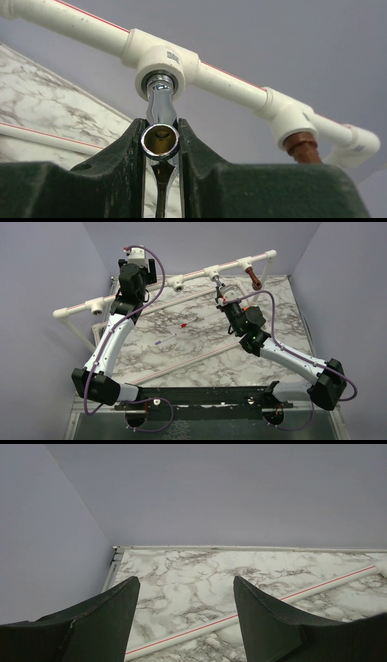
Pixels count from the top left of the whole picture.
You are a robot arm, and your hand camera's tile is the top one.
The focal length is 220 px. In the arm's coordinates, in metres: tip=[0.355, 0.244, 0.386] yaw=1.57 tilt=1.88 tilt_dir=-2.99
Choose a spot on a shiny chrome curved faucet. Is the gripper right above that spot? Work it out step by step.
Shiny chrome curved faucet: pixel (160, 103)
Where the gripper would land: (163, 123)
Gap right in the picture ≈ -0.008 m
Gap up in the picture ≈ 0.001 m
Picture right, in the arm's axes = (cos(yaw), sin(yaw)) = (cos(1.57), sin(1.57)) = (0.001, 1.000)
Picture up, in the arm's axes = (-sin(yaw), cos(yaw)) = (-1.000, 0.001)
Move = gap right · picture right + gap up · picture up = -0.008 · (0.001, 1.000) + 0.001 · (-1.000, 0.001) = (-0.001, -0.008) m
Goal = tip + move = (0.355, 0.244) + (-0.001, -0.008) = (0.354, 0.236) m
Length of the move = √((-0.001)² + (-0.008)²) = 0.008 m
Lined up (within 0.02 m)? 0.008 < 0.02, so yes
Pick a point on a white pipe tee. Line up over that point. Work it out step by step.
White pipe tee: pixel (165, 62)
Where the gripper would land: (163, 123)
Gap right in the picture ≈ -0.012 m
Gap up in the picture ≈ 0.030 m
Picture right, in the arm's axes = (cos(yaw), sin(yaw)) = (cos(1.57), sin(1.57)) = (0.001, 1.000)
Picture up, in the arm's axes = (-sin(yaw), cos(yaw)) = (-1.000, 0.001)
Move = gap right · picture right + gap up · picture up = -0.012 · (0.001, 1.000) + 0.030 · (-1.000, 0.001) = (-0.030, -0.012) m
Goal = tip + move = (0.355, 0.244) + (-0.030, -0.012) = (0.325, 0.232) m
Length of the move = √((-0.030)² + (-0.012)²) = 0.032 m
Lined up before the move (within 0.02 m)? 0.032 ≥ 0.02, so no
